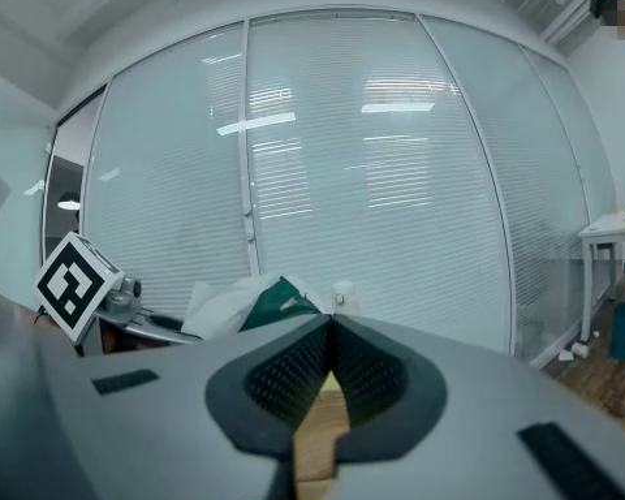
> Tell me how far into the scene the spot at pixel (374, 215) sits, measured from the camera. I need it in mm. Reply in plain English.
632 mm or so.
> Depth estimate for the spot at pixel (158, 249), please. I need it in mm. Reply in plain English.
Roughly 672 mm.
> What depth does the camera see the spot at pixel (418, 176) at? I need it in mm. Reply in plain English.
About 615 mm from the camera.
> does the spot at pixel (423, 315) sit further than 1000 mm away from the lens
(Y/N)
N
